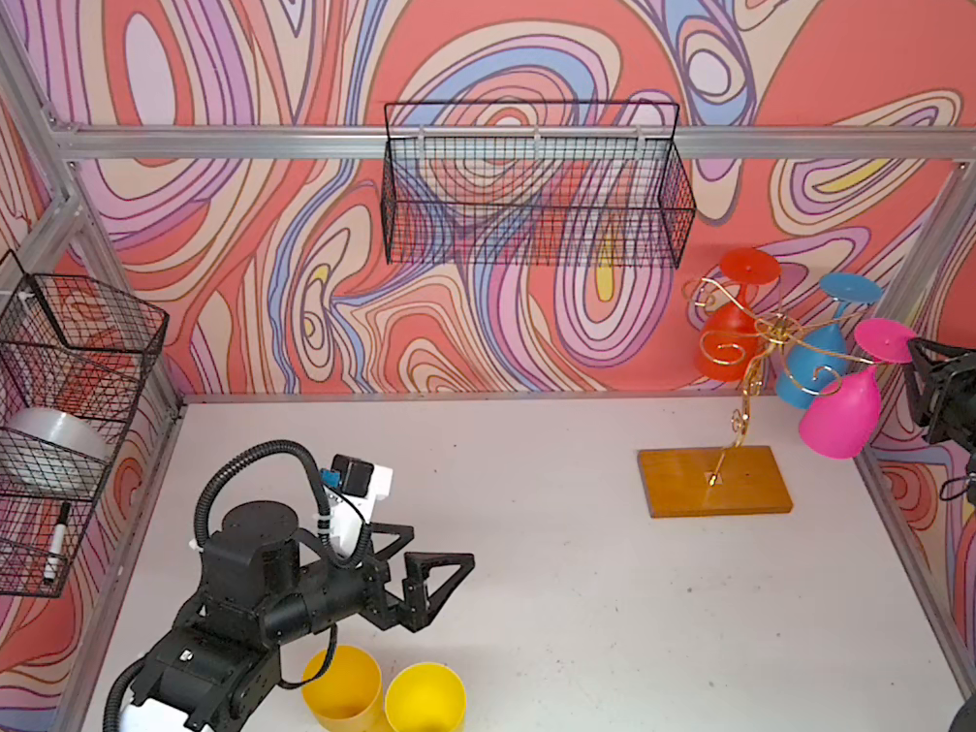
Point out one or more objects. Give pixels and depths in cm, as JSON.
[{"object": "blue wine glass", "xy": [810, 356], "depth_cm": 95.5}, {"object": "red wine glass", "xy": [731, 335], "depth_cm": 96.5}, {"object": "orange wooden rack base", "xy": [720, 480], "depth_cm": 110.6}]
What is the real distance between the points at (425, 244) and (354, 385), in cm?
30.4
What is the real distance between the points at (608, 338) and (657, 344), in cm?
8.4
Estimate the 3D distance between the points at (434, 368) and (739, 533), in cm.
56.9
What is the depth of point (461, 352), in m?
1.219
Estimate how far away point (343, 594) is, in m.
0.609
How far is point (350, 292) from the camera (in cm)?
112.4
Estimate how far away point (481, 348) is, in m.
1.213
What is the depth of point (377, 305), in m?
1.141
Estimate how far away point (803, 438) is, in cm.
94.8
